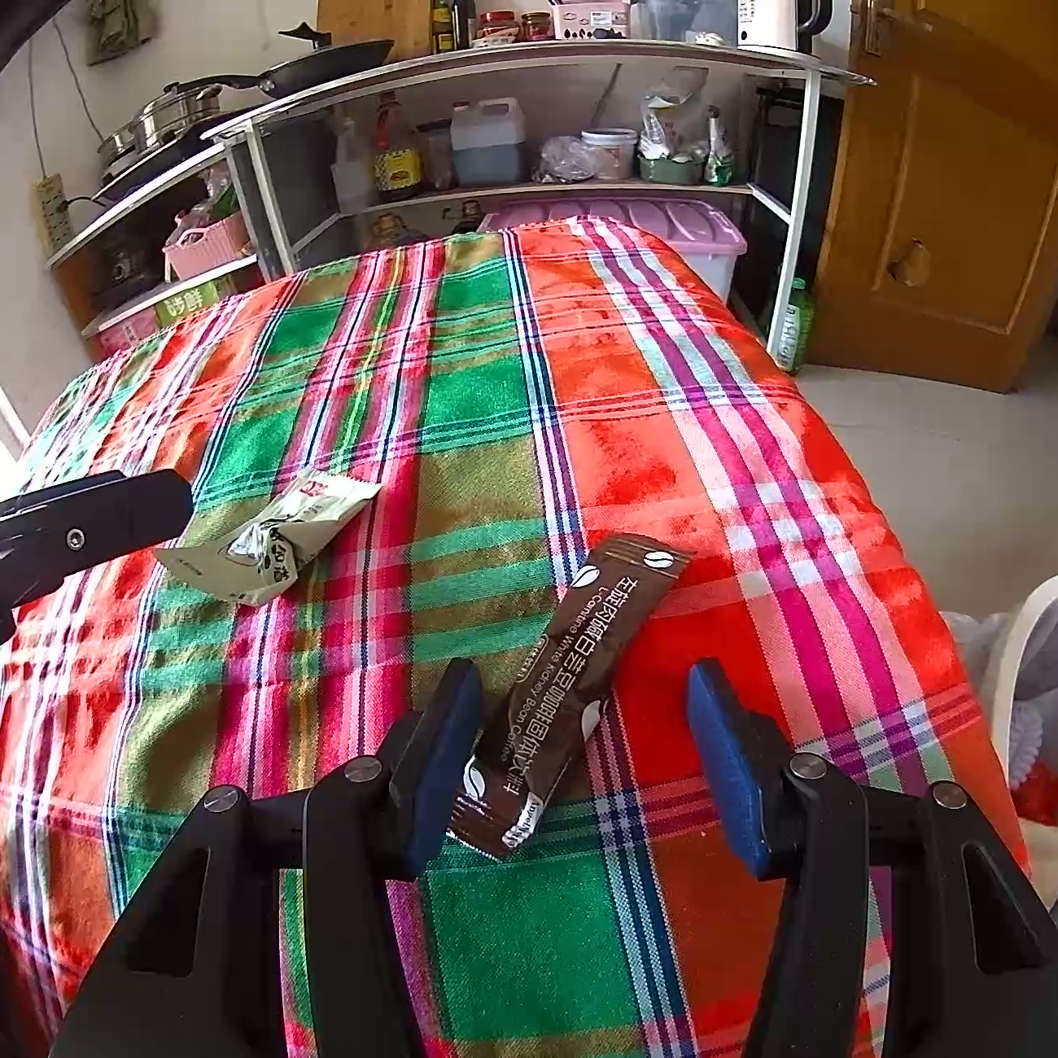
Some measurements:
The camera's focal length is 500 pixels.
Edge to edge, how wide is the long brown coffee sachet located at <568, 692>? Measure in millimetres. 21 millimetres
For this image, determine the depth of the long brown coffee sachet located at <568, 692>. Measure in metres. 0.115 metres
